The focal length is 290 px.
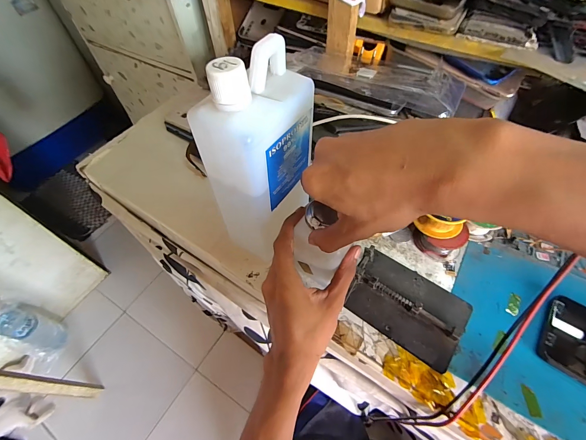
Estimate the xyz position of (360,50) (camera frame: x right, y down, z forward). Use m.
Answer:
(0.093, -0.232, 0.399)

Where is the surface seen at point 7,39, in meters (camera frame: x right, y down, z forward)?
(-1.184, -0.748, 1.209)

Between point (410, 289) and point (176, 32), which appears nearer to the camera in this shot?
point (410, 289)

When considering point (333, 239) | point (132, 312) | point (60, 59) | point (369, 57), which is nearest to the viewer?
point (333, 239)

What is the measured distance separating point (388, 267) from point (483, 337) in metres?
0.107

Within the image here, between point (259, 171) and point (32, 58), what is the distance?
1728mm

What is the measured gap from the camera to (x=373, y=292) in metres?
0.308

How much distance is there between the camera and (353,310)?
0.996ft

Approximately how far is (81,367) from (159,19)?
127.8 centimetres

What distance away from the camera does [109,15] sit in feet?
1.998

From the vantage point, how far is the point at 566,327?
61.0 cm

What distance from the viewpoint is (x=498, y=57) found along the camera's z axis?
1.036ft

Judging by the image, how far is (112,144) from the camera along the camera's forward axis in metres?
0.465

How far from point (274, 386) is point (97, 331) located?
125.6 centimetres

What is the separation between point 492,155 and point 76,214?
1.903 meters

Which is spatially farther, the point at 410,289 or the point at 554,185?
the point at 410,289

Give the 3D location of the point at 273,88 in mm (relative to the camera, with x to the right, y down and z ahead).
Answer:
(-15, -101, 224)

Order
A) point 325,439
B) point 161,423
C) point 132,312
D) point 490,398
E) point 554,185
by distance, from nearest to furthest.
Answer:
point 554,185 < point 490,398 < point 325,439 < point 161,423 < point 132,312

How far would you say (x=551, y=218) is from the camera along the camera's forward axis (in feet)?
0.420

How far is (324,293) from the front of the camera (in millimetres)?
268

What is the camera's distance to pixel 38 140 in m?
1.527

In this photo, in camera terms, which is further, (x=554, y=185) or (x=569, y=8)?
(x=569, y=8)

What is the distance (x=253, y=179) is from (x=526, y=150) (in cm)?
16.5
